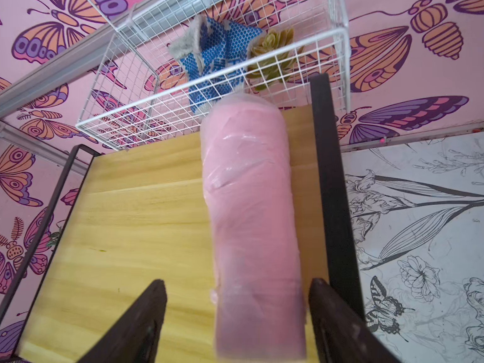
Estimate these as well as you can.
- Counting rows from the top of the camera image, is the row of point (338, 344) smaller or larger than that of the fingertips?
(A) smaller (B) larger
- B
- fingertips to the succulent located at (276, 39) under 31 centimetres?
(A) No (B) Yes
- B
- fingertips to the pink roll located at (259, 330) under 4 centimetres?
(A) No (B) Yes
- B
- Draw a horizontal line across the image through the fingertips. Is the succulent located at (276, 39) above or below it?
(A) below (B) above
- B
